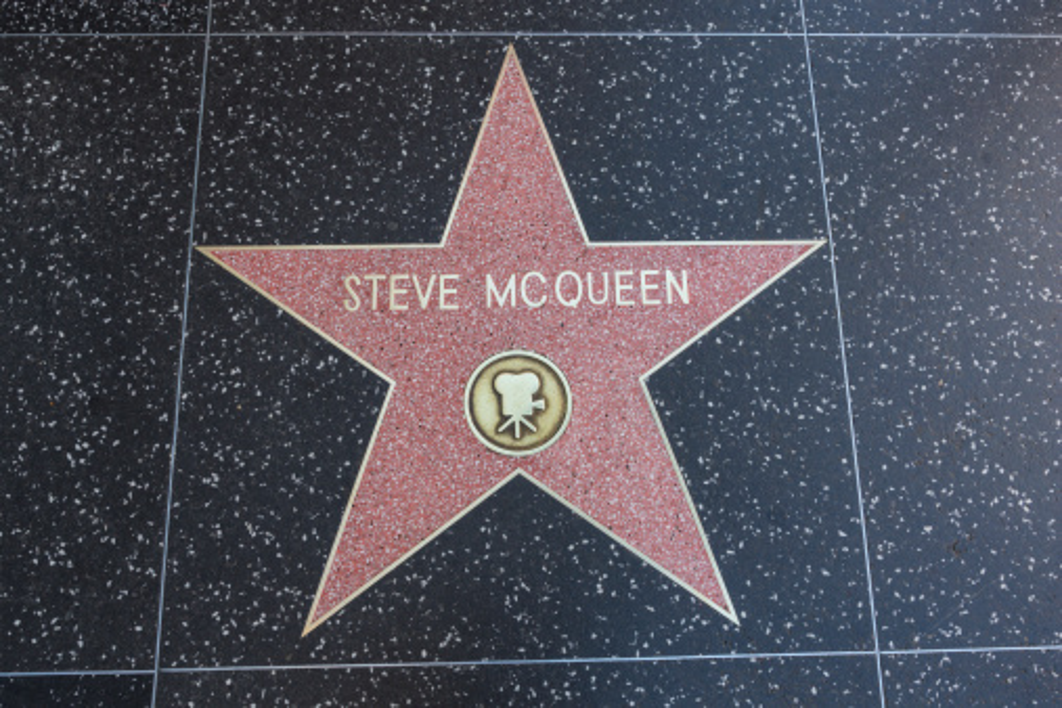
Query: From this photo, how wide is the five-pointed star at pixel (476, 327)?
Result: 0.86 m
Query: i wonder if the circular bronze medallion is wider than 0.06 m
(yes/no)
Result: Yes
